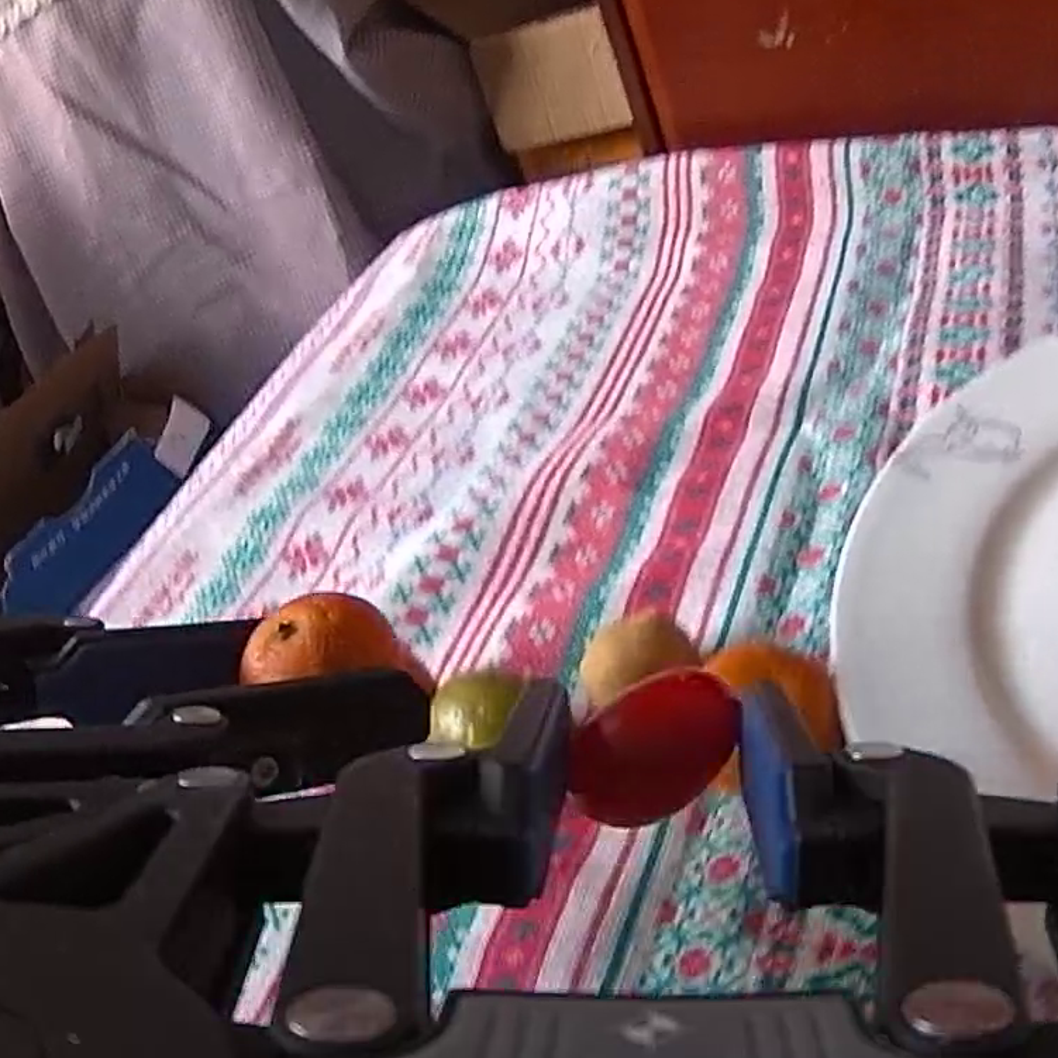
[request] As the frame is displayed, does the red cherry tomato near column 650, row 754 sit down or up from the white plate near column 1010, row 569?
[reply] down
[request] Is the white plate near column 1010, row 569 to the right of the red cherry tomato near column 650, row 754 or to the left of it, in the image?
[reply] right
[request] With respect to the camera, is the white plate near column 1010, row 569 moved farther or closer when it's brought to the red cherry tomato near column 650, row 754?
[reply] closer
